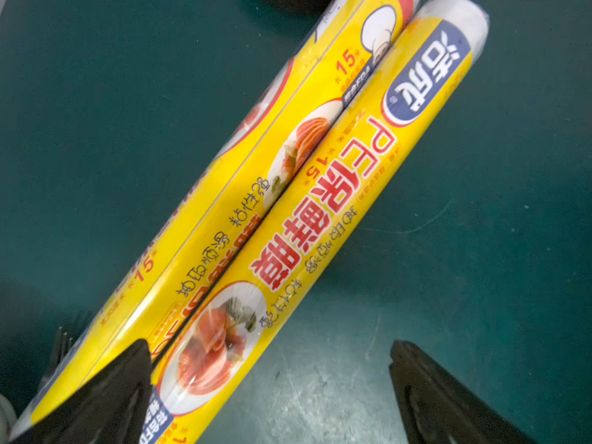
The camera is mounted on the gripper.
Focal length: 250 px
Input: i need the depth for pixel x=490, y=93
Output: 0.163 m.
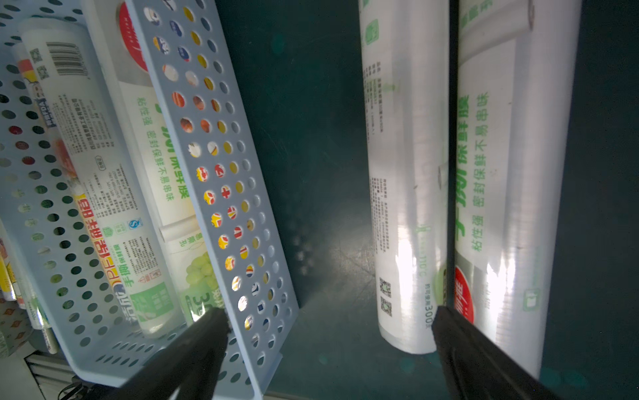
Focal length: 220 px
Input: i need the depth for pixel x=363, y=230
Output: 0.192 m.
